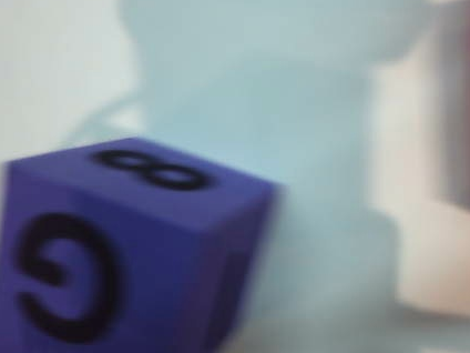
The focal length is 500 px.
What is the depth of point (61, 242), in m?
0.12
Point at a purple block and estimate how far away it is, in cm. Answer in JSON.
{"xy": [128, 243], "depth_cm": 11.1}
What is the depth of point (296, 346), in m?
0.16
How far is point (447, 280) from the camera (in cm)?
14.6
